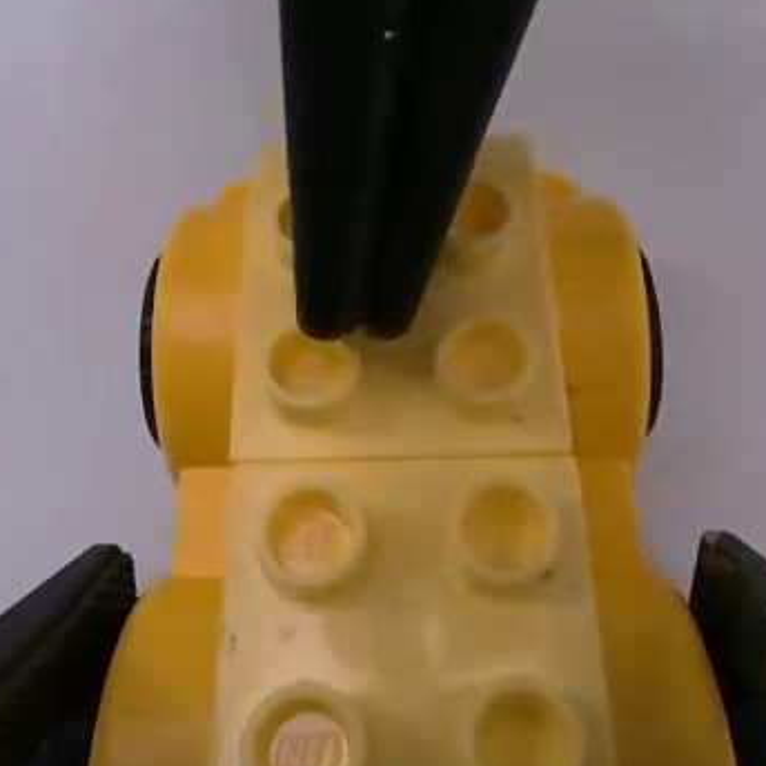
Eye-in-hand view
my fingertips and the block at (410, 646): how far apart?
0.024 meters
